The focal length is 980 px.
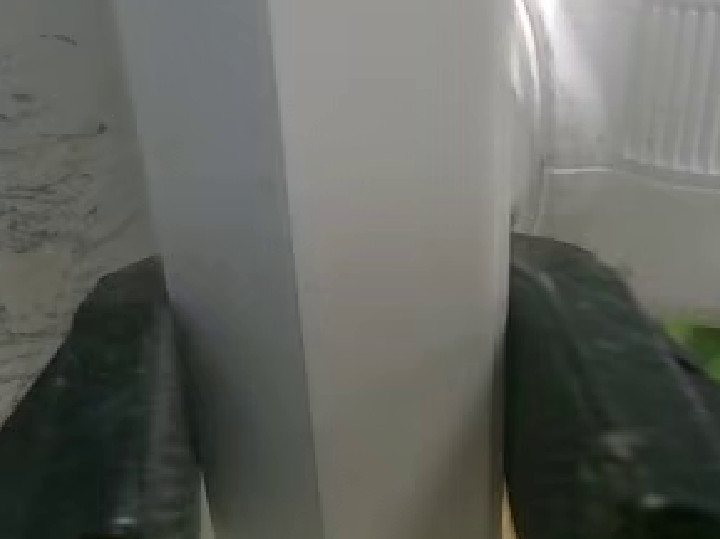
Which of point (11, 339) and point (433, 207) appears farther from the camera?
point (11, 339)

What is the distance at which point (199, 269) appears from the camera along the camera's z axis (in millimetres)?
75

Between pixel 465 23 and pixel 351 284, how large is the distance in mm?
20

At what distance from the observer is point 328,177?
0.221ft

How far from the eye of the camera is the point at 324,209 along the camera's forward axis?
0.068 meters

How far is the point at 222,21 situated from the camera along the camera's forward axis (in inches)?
2.49

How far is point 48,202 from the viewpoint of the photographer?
118mm

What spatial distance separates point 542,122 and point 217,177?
0.129 feet

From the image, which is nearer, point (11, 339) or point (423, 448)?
point (423, 448)

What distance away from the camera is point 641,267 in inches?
3.90

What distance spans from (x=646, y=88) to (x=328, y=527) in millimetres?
48

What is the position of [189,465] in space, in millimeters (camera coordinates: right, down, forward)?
(-14, 16, 80)

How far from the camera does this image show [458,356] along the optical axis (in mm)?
78

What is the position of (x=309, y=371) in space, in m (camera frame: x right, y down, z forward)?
(-0.004, 0.007, 0.074)

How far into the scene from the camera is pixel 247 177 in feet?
0.224

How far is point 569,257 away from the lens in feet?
0.276

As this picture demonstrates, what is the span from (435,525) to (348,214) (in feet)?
0.107

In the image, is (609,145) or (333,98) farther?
(609,145)

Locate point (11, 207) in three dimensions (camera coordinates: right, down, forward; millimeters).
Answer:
(-42, -7, 114)

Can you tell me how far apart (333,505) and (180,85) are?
0.037m
